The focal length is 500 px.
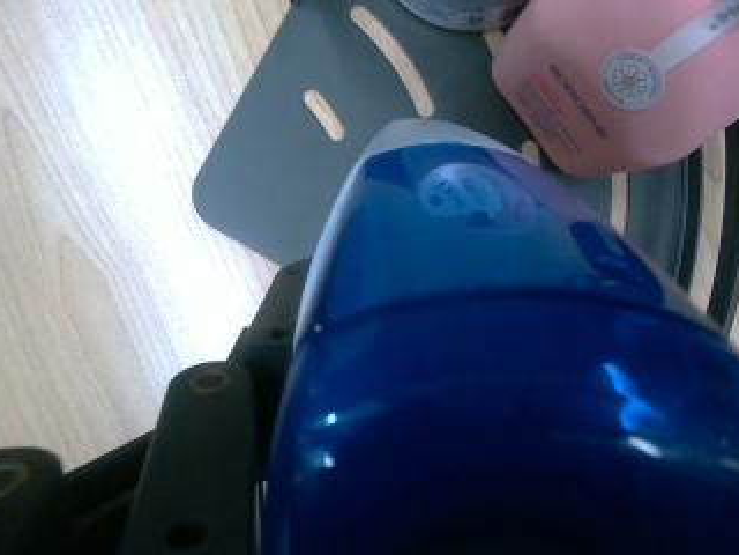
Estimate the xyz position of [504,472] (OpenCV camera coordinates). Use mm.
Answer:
(16, 24, 61)

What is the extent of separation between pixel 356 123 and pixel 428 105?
3.2 centimetres

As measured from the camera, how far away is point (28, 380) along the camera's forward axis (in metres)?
0.228

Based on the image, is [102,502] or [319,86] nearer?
[102,502]

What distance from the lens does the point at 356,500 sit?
0.061 meters

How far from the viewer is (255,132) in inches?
8.61

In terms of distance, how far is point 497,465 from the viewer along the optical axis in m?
0.061

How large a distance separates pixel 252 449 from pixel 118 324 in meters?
0.189

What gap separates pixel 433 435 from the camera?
6.1 centimetres

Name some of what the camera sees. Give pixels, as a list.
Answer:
- glossy blue cap (523, 348)

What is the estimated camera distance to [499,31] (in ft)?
0.713

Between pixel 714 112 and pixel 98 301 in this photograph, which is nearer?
pixel 714 112

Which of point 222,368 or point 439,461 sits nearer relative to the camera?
point 439,461

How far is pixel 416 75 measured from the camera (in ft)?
0.717

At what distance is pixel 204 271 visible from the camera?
0.226 meters

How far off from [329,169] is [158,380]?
0.124 meters

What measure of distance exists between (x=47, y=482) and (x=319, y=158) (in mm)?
179

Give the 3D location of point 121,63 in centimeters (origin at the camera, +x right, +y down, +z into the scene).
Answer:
(-10.8, -9.3, 21.5)
